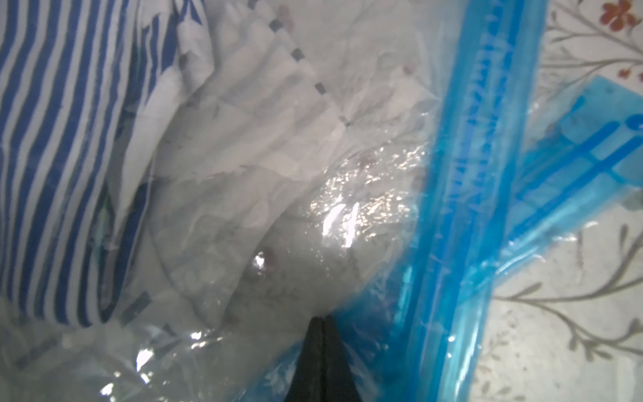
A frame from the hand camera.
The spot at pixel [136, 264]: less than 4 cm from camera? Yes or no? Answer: No
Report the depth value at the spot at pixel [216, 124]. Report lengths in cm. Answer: 10.8 cm
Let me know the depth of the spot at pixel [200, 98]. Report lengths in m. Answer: 0.108 m
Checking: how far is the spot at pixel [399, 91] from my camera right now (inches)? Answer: 4.0 in
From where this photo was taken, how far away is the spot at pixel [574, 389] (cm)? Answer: 8.3 cm
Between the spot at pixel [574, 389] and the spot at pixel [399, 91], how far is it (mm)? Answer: 126 mm
